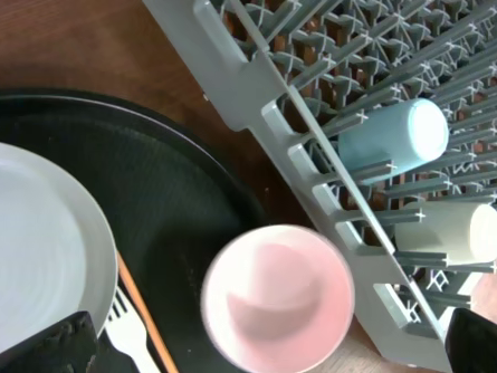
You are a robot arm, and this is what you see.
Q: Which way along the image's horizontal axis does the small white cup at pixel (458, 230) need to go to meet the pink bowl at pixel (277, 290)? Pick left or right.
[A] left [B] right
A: A
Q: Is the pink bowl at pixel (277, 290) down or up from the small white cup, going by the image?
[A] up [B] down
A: B
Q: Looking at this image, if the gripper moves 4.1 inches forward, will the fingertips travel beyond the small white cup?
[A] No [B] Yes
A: A
